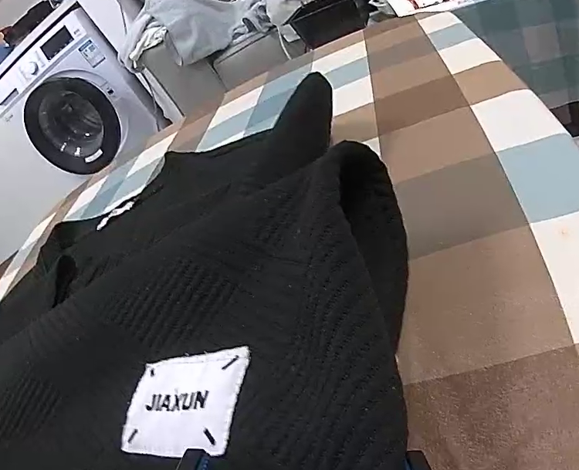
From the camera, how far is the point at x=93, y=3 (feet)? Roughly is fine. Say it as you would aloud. Six feet
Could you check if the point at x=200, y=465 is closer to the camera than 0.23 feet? Nope
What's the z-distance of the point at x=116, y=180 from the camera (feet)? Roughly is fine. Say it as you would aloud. Two feet
